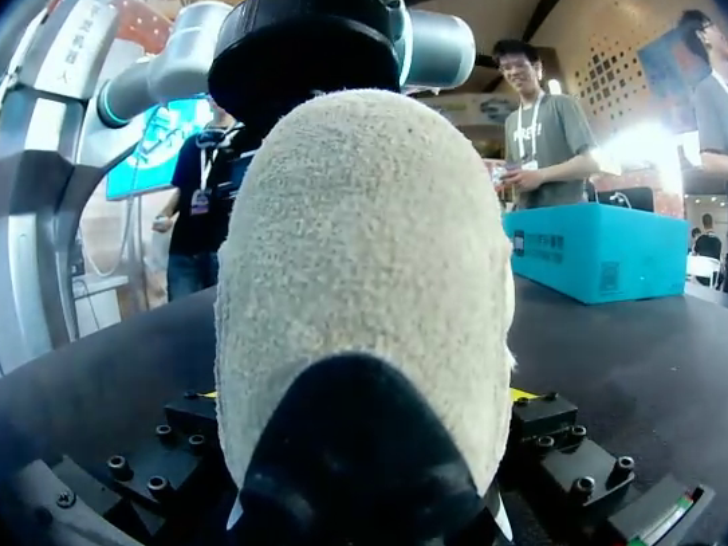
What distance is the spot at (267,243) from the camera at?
The depth is 5.4 cm.
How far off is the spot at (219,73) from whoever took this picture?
It's about 6.7 cm away.
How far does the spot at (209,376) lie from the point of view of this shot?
Around 17.8 cm.
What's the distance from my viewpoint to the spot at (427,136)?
That's 5.6 cm.
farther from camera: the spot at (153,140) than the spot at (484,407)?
Yep.
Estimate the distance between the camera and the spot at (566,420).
Somewhere near 6.1 cm.
